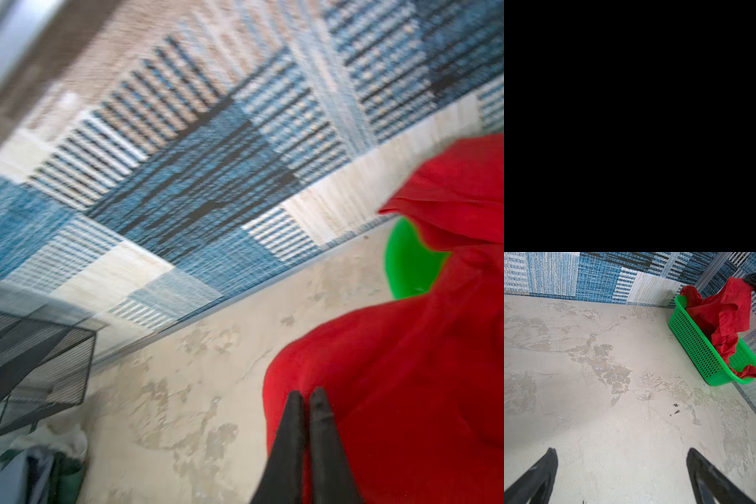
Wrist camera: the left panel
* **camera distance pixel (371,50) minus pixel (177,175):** -118 millimeters
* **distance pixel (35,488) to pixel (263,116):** 643 millimeters
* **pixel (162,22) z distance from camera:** 240 millimeters
